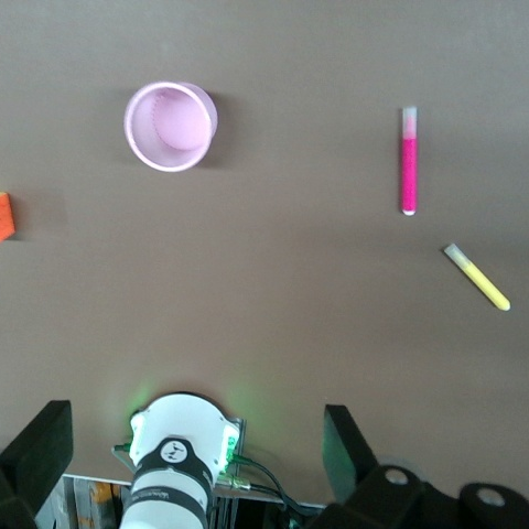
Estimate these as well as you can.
Query: In this image, how far are the gripper's fingertips from the pink cup? I need it in inches. Write numbers in words.
Result: Seventeen inches
